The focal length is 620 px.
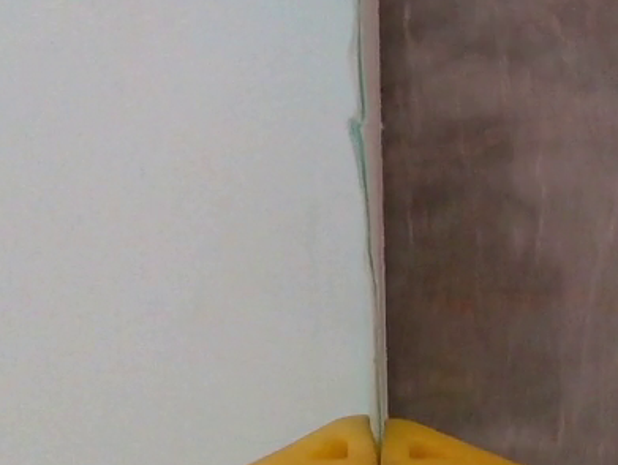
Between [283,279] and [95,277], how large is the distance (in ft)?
0.144

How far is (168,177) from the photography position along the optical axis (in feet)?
0.459

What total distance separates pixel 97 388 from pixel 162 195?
48 mm

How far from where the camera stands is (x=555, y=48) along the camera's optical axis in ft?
0.401

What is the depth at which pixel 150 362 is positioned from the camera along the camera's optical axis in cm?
14.6

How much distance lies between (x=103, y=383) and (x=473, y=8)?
118 millimetres

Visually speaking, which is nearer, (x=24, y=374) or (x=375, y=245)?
(x=375, y=245)

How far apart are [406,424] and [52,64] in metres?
0.111

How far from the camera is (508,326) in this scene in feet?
0.429

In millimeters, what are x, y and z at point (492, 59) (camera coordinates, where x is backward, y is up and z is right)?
(-125, 36, 38)

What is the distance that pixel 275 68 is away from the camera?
13.2cm

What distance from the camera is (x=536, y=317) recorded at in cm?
12.9

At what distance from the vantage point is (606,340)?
0.415 ft

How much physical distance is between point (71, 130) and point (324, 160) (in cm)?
5.8

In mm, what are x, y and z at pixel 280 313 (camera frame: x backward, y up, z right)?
(-137, -18, -6)

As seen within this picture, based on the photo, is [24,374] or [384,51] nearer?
[384,51]

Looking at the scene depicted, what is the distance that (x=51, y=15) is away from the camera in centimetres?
14.3

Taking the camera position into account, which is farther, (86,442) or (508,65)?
(86,442)

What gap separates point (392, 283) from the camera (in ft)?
0.443

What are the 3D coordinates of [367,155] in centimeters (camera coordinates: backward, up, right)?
(-13.0, 1.6, 1.3)

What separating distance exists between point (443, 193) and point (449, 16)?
0.037 m
